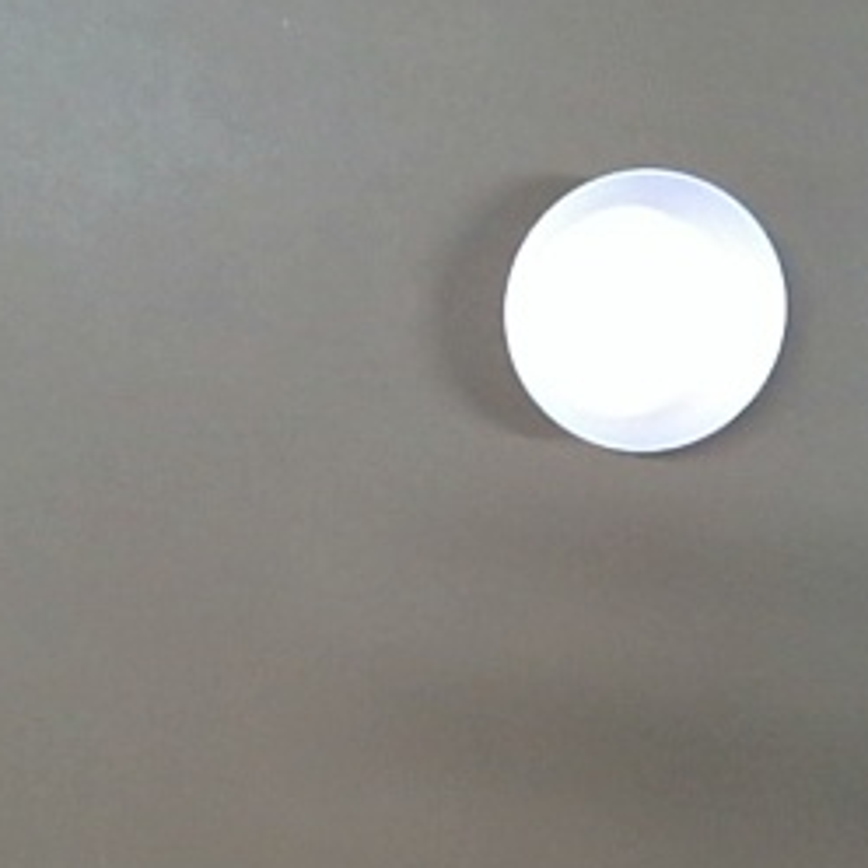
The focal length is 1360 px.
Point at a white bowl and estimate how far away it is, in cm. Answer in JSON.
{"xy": [645, 313], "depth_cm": 61.5}
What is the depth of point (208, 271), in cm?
62.7
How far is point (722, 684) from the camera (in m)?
0.648
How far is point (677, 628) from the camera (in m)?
0.645
